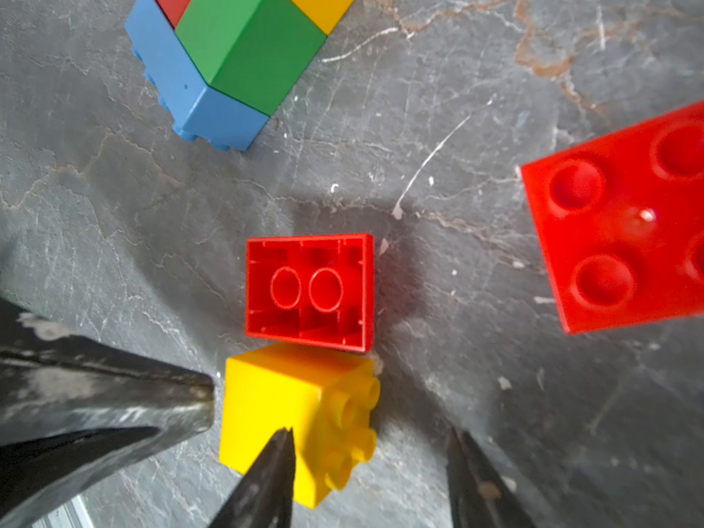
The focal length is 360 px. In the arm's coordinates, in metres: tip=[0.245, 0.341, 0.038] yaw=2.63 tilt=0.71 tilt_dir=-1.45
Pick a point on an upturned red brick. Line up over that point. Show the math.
Upturned red brick: at (309, 293)
Spot straight below the gripper: (413, 414)
Offset right in the picture ≈ -0.025 m
Offset up in the picture ≈ 0.036 m
Picture right, in the arm's axes = (cos(yaw), sin(yaw)) = (cos(2.63), sin(2.63)) = (-0.872, 0.490)
Picture up, in the arm's axes = (-sin(yaw), cos(yaw)) = (-0.490, -0.872)
Move = offset right × picture right + offset up × picture up = -0.025 × (-0.872, 0.490) + 0.036 × (-0.490, -0.872) = (0.004, -0.044) m
Target = tip + move = (0.245, 0.341) + (0.004, -0.044) = (0.249, 0.297) m
Distance to move = √(0.004² + (-0.044)²) = 0.044 m
Lined up before moving (within 0.02 m)? 0.044 ≥ 0.02, so no
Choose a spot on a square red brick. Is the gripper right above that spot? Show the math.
Square red brick: at (650, 216)
Spot straight below the gripper: (413, 414)
Offset right in the picture ≈ 0.058 m
Offset up in the picture ≈ 0.051 m
Picture right, in the arm's axes = (cos(yaw), sin(yaw)) = (cos(2.63), sin(2.63)) = (-0.872, 0.490)
Picture up, in the arm's axes = (-sin(yaw), cos(yaw)) = (-0.490, -0.872)
Move = offset right × picture right + offset up × picture up = 0.058 × (-0.872, 0.490) + 0.051 × (-0.490, -0.872) = (-0.076, -0.016) m
Target = tip + move = (0.245, 0.341) + (-0.076, -0.016) = (0.169, 0.325) m
Distance to move = √((-0.076)² + (-0.016)²) = 0.078 m
Lined up (within 0.02 m)? 0.078 ≥ 0.02, so no
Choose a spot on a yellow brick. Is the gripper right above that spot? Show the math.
Yellow brick: at (291, 415)
Spot straight below the gripper: (413, 414)
Offset right in the picture ≈ -0.024 m
Offset up in the picture ≈ 0.005 m
Picture right, in the arm's axes = (cos(yaw), sin(yaw)) = (cos(2.63), sin(2.63)) = (-0.872, 0.490)
Picture up, in the arm's axes = (-sin(yaw), cos(yaw)) = (-0.490, -0.872)
Move = offset right × picture right + offset up × picture up = -0.024 × (-0.872, 0.490) + 0.005 × (-0.490, -0.872) = (0.018, -0.016) m
Target = tip + move = (0.245, 0.341) + (0.018, -0.016) = (0.263, 0.325) m
Distance to move = √(0.018² + (-0.016)²) = 0.024 m
Lined up (within 0.02 m)? 0.024 ≥ 0.02, so no
